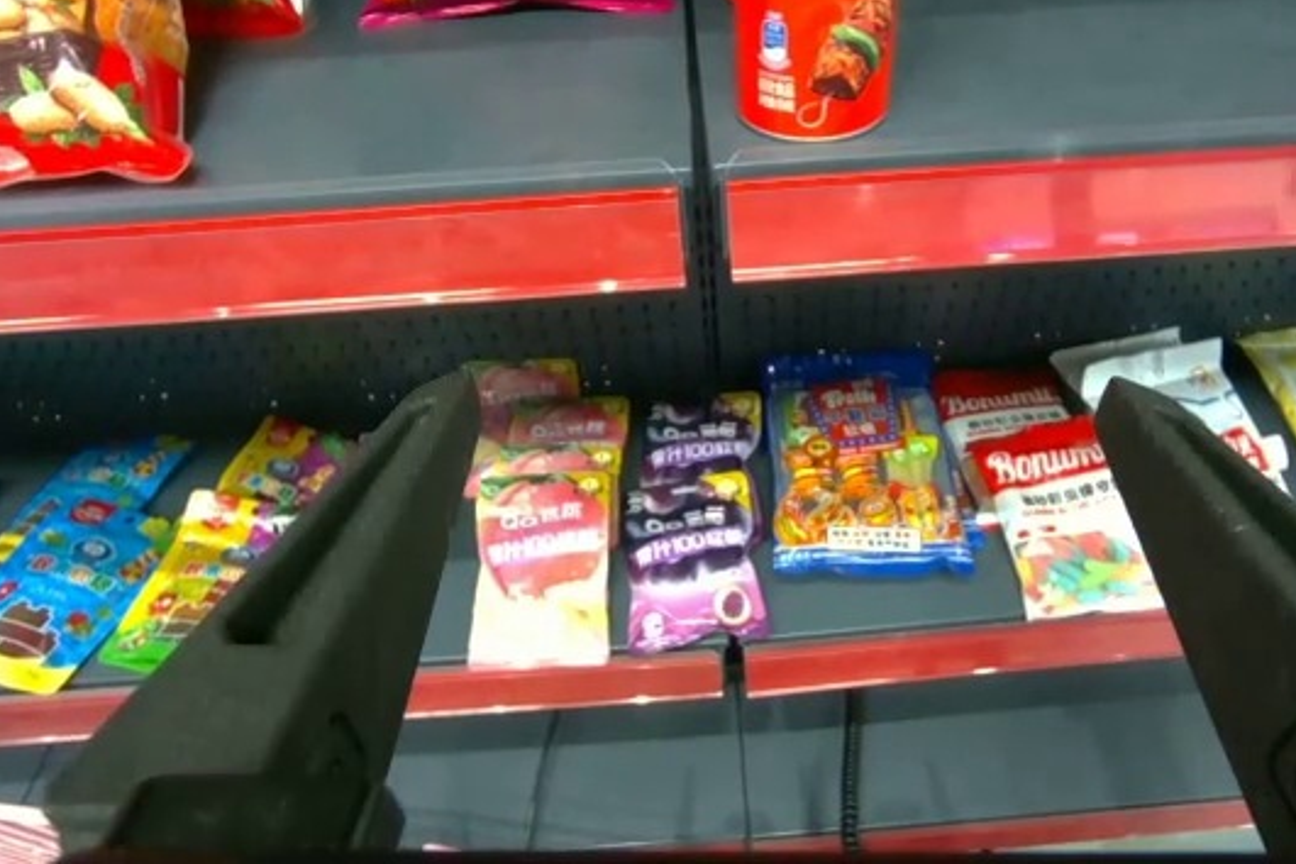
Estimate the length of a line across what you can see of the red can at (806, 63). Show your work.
Real size ≈ 6.1 cm
Opposite edges: (738, 63), (892, 63)
Apparent size = 892 - 738 = 154 px
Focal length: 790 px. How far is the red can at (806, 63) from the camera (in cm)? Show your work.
Depth = focal length * real size / apparent size = 790 * 6.1 / 154 = 31.3 cm
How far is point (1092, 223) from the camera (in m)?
0.314
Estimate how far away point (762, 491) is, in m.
0.702
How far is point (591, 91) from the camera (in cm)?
35.8
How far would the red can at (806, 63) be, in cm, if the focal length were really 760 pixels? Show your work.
Depth = focal length * real size / apparent size = 760 * 6.1 / 154 = 30.1 cm
